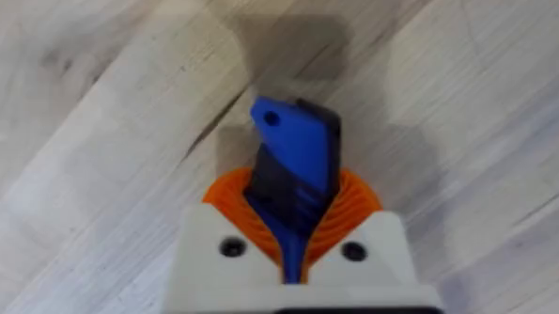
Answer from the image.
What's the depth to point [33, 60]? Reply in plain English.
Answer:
The z-distance from the camera to point [33, 60] is 176 mm.
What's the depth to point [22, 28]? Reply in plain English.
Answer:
The z-distance from the camera to point [22, 28] is 170 mm.
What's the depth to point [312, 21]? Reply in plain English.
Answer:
The z-distance from the camera to point [312, 21] is 168 mm.
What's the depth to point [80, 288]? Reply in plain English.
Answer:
The z-distance from the camera to point [80, 288] is 228 mm.
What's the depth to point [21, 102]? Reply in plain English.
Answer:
The z-distance from the camera to point [21, 102] is 183 mm.
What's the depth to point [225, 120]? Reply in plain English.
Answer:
The z-distance from the camera to point [225, 120] is 187 mm.
